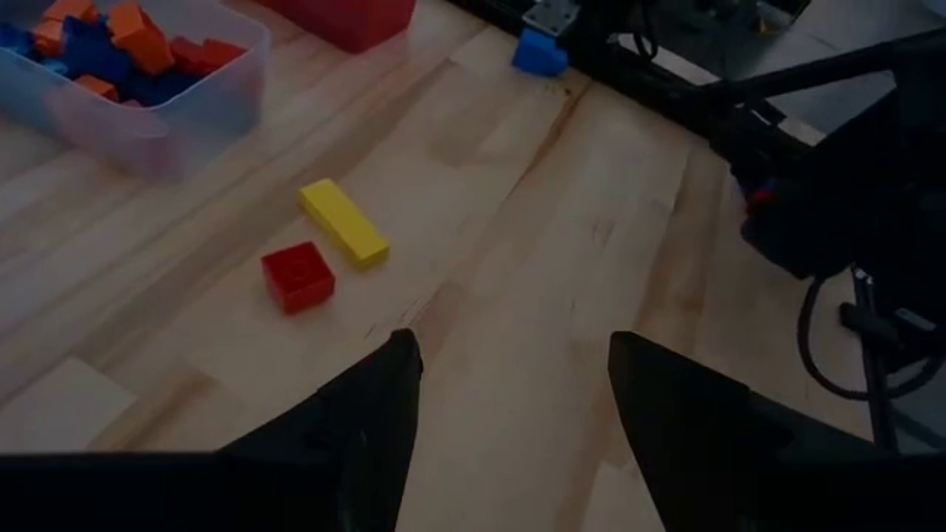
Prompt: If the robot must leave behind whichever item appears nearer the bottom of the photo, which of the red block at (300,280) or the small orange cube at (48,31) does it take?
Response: The small orange cube.

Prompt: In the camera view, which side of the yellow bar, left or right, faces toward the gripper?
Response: Right.

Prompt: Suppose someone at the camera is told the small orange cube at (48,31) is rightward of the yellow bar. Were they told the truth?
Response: No.

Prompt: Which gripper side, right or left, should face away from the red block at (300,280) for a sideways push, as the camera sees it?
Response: Right.

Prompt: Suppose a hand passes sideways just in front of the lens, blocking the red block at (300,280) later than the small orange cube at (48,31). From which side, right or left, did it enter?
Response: Left.

